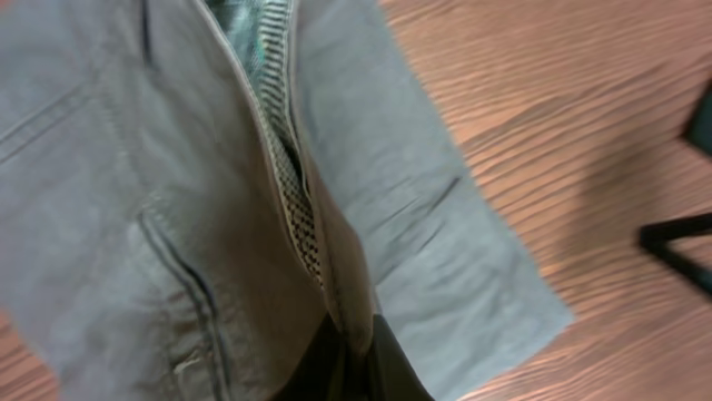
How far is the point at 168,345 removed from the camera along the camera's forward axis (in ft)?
0.748

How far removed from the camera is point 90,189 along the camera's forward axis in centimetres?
21.9

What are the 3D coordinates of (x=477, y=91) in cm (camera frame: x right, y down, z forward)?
(8.6, -7.9, 25.9)

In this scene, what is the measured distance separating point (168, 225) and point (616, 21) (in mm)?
355

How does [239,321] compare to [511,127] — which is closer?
[239,321]

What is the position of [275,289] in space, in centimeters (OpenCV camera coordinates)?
(-5.3, 5.6, 23.3)

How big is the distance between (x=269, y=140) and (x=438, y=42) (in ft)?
0.449

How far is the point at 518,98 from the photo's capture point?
0.264 m

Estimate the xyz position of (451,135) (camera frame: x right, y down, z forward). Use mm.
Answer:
(67, -47, 258)

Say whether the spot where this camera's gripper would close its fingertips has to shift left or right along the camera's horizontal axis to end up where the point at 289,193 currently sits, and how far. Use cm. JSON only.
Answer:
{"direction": "left", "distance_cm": 4.2}

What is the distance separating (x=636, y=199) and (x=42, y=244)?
41.8 cm

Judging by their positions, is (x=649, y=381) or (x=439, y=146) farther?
(x=649, y=381)

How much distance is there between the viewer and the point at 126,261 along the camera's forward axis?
0.730ft

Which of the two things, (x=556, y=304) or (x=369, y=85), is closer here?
(x=369, y=85)

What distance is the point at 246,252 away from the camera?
0.758 ft

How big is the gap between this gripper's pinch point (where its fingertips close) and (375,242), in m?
0.158

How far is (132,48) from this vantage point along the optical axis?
0.711 ft

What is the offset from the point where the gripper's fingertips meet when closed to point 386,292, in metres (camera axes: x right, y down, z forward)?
(0.021, 0.030, 0.160)

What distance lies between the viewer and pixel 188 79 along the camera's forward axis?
22.1cm

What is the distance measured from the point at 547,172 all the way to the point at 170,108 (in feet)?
0.869

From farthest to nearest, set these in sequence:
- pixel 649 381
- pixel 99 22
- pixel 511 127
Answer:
pixel 649 381 > pixel 511 127 > pixel 99 22

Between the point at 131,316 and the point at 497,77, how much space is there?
0.295 m

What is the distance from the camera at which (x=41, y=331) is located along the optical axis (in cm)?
22.0

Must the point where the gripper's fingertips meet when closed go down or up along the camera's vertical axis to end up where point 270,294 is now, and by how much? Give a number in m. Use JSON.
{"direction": "down", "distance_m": 0.026}

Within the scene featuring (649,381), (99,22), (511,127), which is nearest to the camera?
(99,22)

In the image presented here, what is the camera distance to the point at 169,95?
22.0 cm

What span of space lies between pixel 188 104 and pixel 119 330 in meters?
0.147
